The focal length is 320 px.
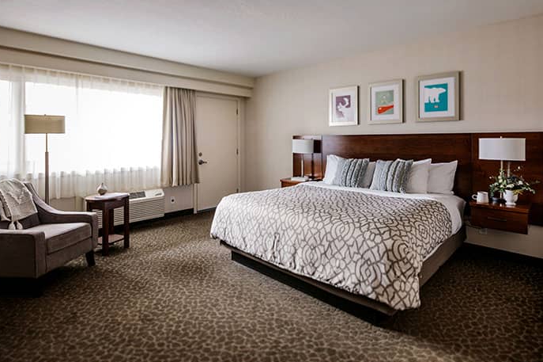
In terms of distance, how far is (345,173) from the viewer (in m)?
4.51

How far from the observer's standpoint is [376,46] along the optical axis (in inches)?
181

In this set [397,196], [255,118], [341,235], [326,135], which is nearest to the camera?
[341,235]

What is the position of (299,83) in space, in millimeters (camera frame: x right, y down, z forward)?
(513, -1756, 5868)

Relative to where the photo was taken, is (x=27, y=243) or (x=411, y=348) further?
(x=27, y=243)

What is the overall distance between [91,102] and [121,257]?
93.7 inches

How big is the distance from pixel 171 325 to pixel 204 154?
4288mm

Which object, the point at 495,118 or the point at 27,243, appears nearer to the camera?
the point at 27,243

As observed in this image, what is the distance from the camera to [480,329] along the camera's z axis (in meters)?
2.35

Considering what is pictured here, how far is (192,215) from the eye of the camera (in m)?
6.13

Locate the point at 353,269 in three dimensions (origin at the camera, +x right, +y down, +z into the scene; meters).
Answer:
(0.60, 0.65, 2.40)

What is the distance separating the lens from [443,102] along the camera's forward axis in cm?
418

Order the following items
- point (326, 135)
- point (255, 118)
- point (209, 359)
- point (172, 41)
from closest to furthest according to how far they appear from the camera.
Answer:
point (209, 359)
point (172, 41)
point (326, 135)
point (255, 118)

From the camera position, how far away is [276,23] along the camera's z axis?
3707 millimetres

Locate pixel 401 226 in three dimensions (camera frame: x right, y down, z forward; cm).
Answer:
(98, 35, 248)

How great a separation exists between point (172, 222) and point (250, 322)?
349 cm

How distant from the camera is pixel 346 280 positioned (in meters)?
2.44

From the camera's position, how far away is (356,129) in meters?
5.14

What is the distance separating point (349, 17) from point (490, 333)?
317 centimetres

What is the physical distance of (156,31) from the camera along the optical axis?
3.90 metres

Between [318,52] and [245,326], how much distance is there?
402 cm

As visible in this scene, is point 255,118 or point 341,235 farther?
point 255,118

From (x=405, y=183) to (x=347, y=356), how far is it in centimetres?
242
